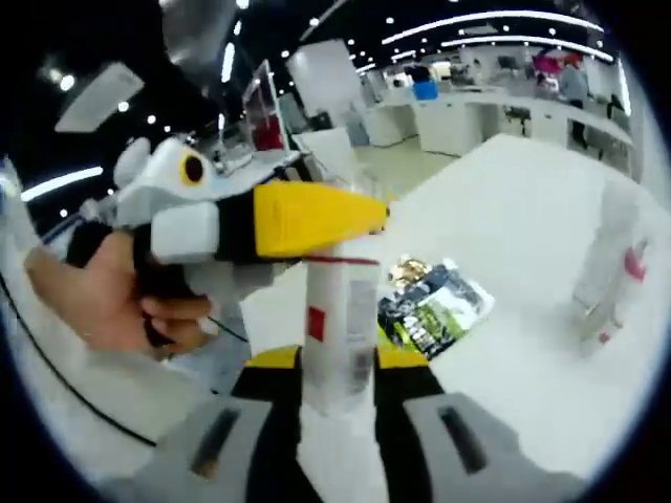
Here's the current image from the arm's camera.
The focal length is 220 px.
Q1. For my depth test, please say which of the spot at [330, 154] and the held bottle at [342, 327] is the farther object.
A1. The spot at [330, 154].

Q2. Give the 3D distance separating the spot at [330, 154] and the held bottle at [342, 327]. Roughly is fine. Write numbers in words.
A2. One hundred ninety-seven centimetres.

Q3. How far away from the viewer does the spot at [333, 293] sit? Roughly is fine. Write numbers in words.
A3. Nine centimetres.

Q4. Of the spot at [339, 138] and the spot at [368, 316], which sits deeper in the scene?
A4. The spot at [339, 138].

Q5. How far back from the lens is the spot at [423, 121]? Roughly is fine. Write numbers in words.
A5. Two hundred thirty-eight centimetres.

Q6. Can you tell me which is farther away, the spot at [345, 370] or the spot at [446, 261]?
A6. The spot at [446, 261].

